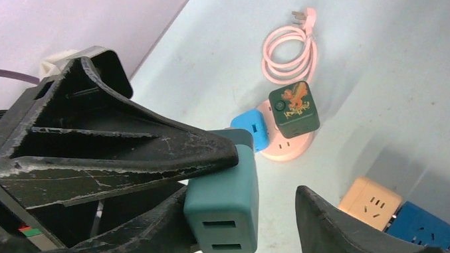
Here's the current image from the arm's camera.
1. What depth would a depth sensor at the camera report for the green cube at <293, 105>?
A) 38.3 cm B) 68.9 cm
A)
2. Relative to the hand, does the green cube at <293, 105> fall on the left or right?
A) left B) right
B)
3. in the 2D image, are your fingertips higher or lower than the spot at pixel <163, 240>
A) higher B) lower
A)
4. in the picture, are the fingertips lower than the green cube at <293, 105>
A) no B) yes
B)
